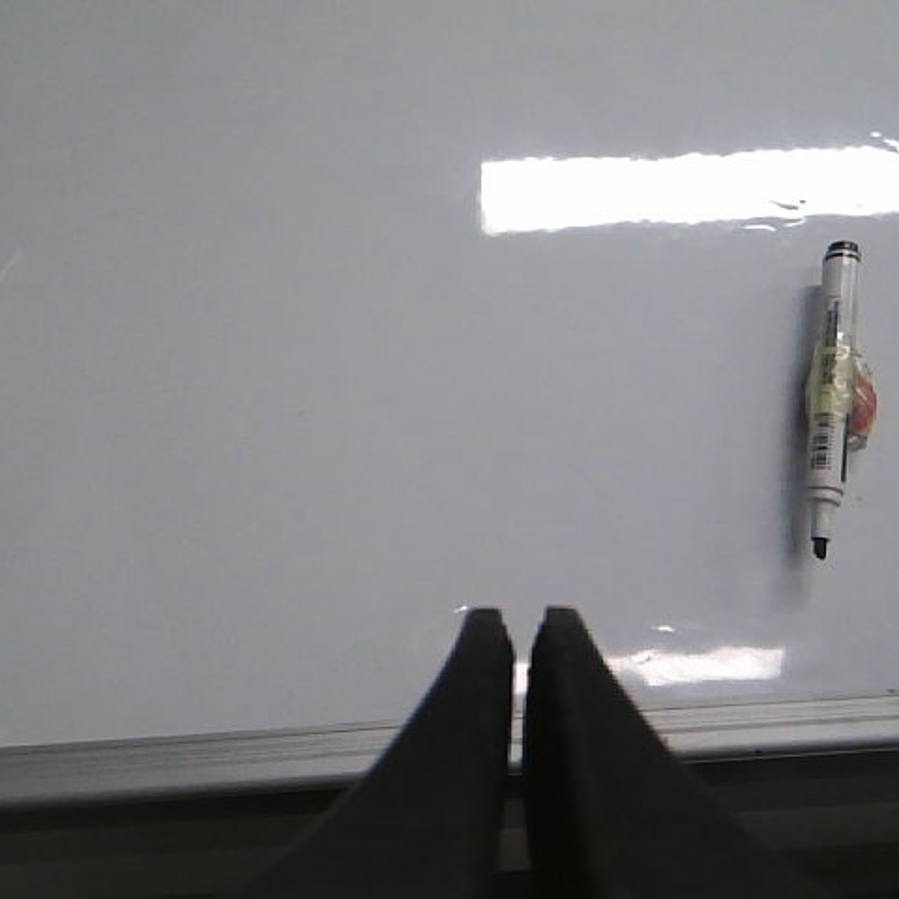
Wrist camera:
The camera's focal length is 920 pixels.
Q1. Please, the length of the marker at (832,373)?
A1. 13.4 centimeters

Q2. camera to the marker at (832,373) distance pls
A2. 36.8 centimeters

